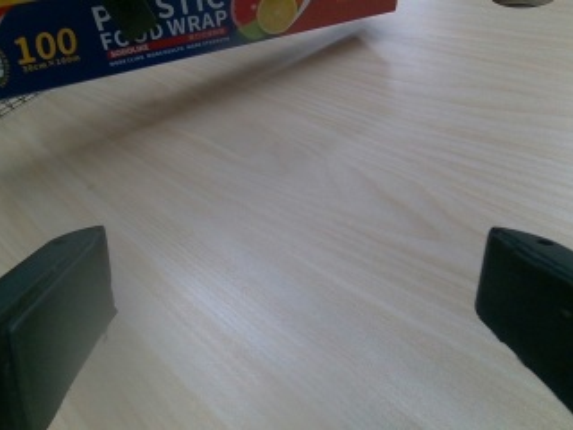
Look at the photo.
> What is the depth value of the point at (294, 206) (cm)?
22.6 centimeters
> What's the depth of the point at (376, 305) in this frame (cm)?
18.2 centimeters
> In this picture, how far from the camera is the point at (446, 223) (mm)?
207 millimeters
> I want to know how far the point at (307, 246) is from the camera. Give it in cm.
20.7 centimeters
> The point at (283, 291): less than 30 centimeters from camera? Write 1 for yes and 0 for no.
1
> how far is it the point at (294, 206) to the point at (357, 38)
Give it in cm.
19.3 centimeters
